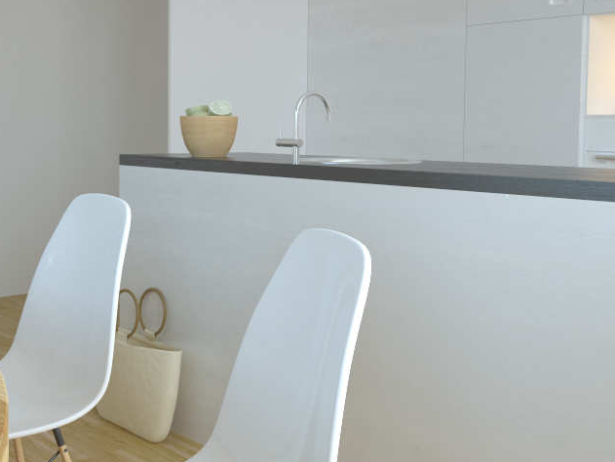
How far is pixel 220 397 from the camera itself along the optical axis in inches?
110

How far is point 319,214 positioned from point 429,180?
0.40 m

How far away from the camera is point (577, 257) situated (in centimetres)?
186

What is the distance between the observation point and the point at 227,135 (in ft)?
9.71

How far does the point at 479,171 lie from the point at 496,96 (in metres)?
1.98

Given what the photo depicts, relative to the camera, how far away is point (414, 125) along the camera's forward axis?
443 centimetres

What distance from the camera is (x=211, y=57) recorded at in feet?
14.7

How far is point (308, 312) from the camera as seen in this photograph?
1343mm

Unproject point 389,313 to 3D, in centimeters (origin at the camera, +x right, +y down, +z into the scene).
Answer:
(21, 21, 226)

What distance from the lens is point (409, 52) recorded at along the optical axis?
14.5 feet

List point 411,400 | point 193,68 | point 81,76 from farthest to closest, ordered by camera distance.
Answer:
point 81,76, point 193,68, point 411,400

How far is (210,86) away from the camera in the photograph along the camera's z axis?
14.7 feet

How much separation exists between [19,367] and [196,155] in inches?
46.4

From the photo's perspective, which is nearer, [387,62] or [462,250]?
[462,250]

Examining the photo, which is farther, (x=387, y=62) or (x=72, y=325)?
(x=387, y=62)

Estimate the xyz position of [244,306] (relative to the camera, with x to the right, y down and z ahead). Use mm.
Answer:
(-197, 233, 2682)

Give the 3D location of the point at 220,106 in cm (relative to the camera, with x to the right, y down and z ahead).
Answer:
(-30, -43, 296)

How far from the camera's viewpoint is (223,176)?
271 centimetres

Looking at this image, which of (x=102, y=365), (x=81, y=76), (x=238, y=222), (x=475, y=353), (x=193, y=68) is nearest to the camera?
(x=102, y=365)

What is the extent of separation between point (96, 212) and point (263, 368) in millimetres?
718

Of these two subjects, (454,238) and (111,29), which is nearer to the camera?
(454,238)

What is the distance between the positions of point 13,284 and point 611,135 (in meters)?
3.55

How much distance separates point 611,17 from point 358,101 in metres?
1.42
